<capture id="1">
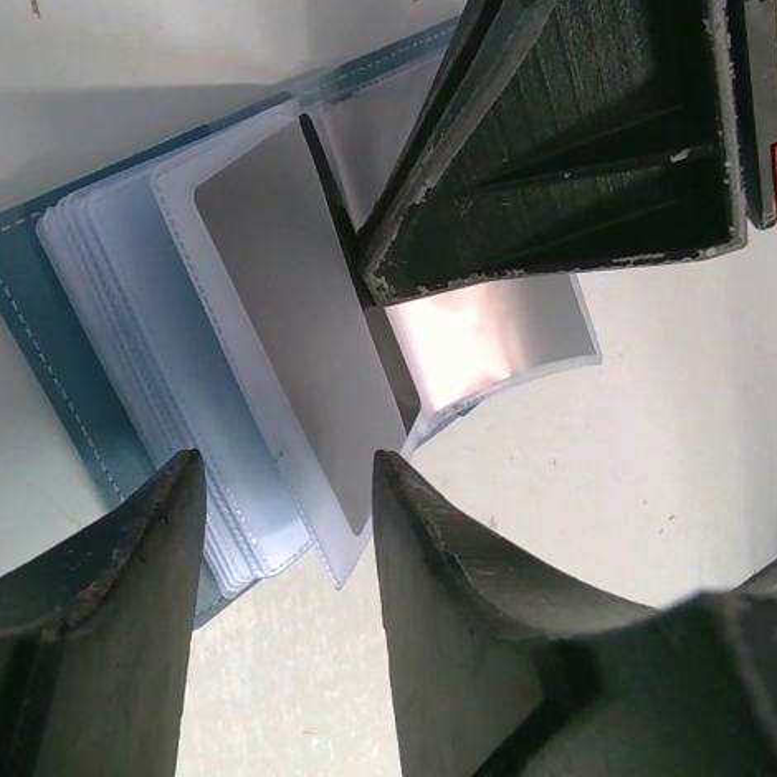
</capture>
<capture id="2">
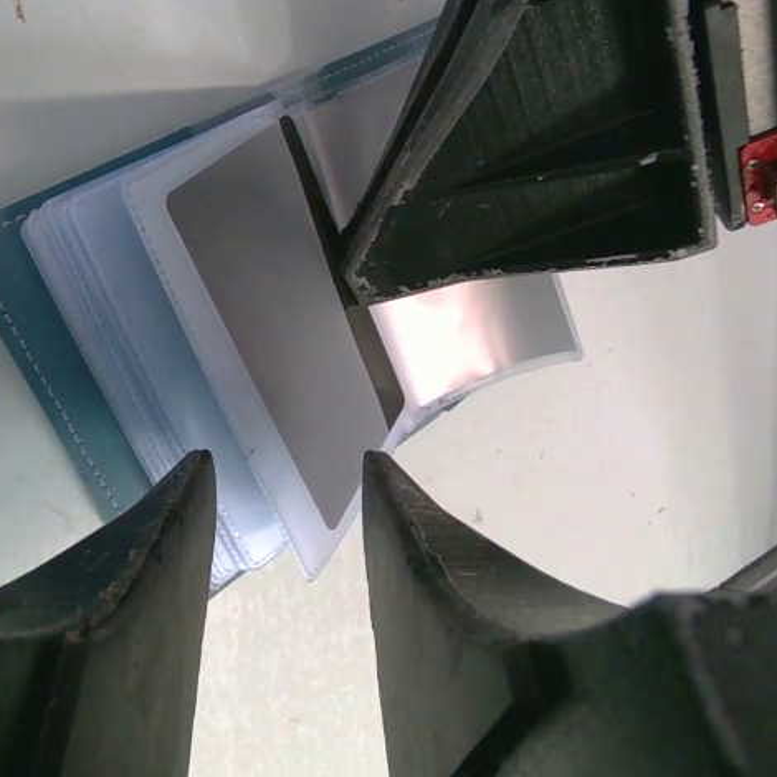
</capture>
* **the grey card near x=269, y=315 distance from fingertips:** 34mm
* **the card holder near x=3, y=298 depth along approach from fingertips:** 23mm
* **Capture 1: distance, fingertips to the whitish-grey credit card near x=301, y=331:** 31mm
